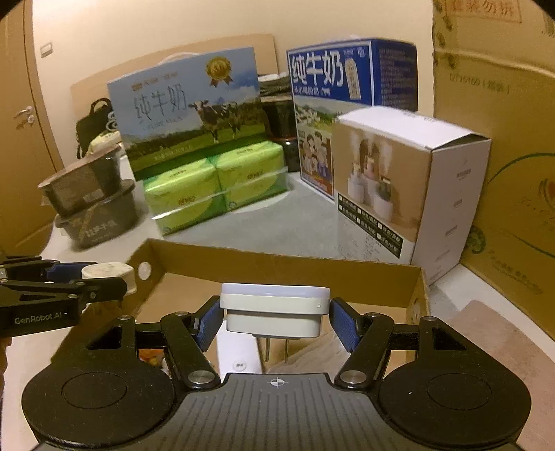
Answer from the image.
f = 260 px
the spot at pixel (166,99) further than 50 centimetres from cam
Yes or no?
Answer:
no
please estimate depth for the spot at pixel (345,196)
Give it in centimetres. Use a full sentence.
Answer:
From where the picture was taken, the spot at pixel (345,196) is about 28.6 centimetres away.
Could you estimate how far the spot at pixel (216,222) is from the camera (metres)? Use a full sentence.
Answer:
The z-distance from the camera to the spot at pixel (216,222) is 0.445 metres.
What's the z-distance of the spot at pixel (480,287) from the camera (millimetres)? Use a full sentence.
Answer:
The spot at pixel (480,287) appears at a camera distance of 255 millimetres.
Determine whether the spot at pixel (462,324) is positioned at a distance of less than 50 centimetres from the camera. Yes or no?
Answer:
yes
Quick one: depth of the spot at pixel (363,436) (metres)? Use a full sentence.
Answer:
The distance from the camera to the spot at pixel (363,436) is 0.037 metres.
